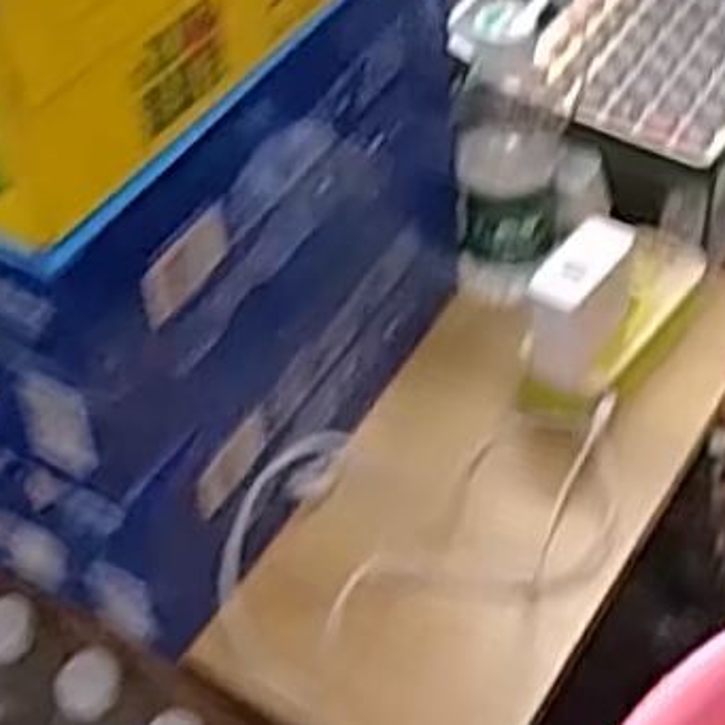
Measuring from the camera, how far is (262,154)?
1.757ft

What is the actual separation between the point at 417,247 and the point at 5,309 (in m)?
0.276

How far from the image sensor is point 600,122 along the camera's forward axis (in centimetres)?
73.8

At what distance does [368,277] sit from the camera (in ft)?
2.196

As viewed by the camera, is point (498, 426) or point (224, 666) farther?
point (498, 426)

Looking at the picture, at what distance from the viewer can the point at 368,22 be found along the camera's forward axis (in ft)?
1.869

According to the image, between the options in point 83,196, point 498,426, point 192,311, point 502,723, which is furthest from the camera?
point 498,426

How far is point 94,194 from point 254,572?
0.261 meters

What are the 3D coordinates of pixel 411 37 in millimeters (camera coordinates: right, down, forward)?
(23, -153, 609)

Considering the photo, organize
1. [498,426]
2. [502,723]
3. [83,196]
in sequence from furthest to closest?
[498,426] > [502,723] > [83,196]

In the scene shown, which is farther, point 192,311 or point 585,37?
point 585,37

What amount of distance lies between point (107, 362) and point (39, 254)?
0.219 ft

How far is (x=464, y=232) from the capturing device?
74.8cm

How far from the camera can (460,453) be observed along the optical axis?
0.708m

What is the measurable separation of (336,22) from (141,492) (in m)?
0.213

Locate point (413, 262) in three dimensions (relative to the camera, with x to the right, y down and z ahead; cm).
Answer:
(2.8, -5.4, 71.4)

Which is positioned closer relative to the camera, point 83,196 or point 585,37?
point 83,196

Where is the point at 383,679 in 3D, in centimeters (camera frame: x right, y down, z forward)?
(1.0, 14.3, 63.1)

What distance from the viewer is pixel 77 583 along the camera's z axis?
64.3 centimetres

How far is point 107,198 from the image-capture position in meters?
0.465

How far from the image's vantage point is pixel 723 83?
2.478ft

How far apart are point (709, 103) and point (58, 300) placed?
0.431 metres

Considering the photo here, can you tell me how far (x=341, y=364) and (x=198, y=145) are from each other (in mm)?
206
